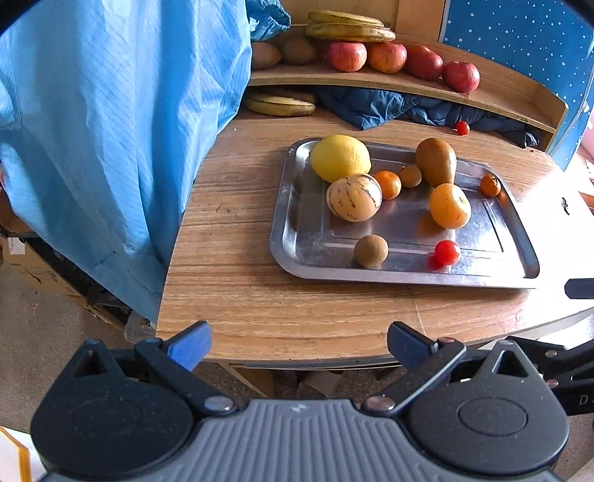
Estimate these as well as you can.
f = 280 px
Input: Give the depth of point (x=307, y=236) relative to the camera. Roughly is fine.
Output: It's about 26cm away.
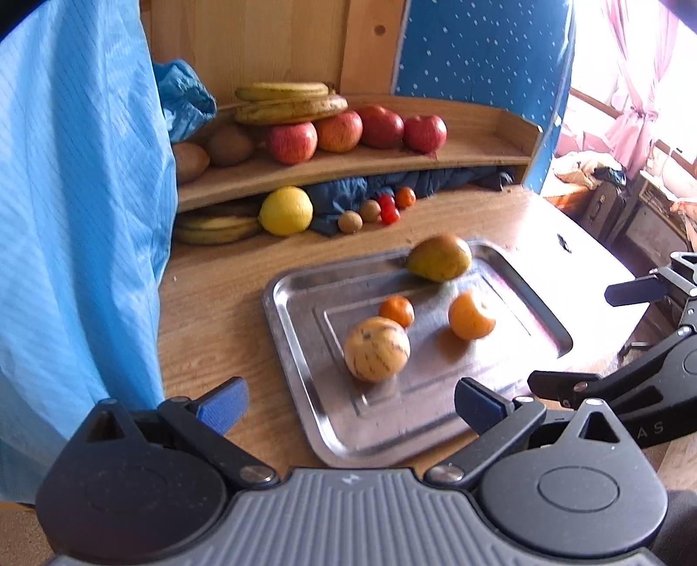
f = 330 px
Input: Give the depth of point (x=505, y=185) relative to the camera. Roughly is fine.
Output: It's about 58cm away.
